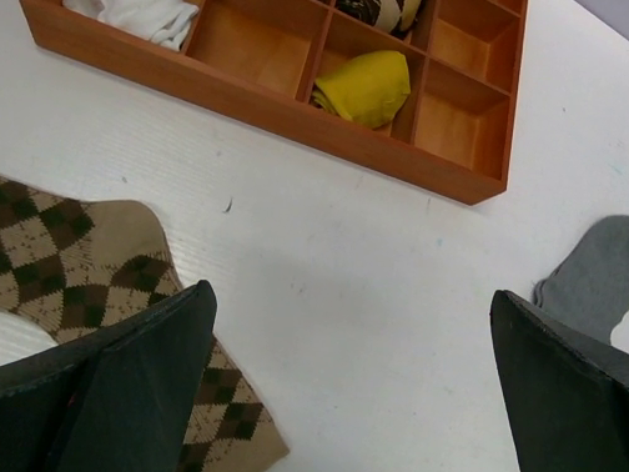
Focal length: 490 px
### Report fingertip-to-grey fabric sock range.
42.5 cm

